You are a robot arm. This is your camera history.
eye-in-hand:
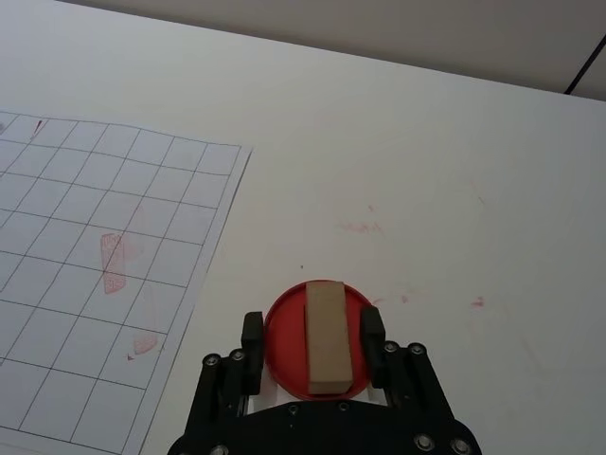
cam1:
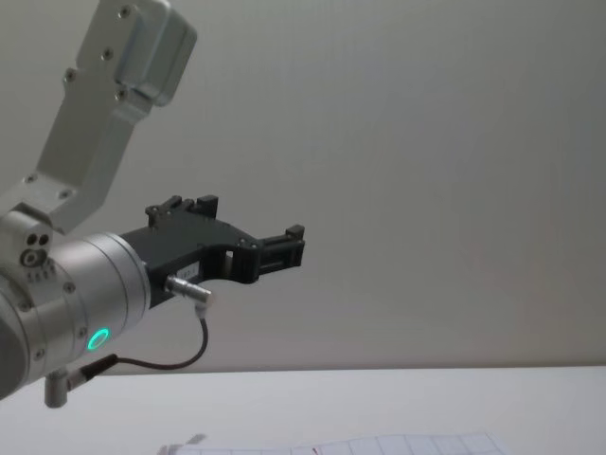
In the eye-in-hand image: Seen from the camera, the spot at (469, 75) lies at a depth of 34.0 cm.
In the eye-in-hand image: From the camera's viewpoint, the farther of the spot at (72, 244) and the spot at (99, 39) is the spot at (99, 39).
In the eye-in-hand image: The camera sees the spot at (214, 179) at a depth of 26.6 cm.
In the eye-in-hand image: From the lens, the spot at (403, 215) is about 25.5 cm away.
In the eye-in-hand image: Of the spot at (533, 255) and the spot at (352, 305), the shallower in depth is the spot at (352, 305).
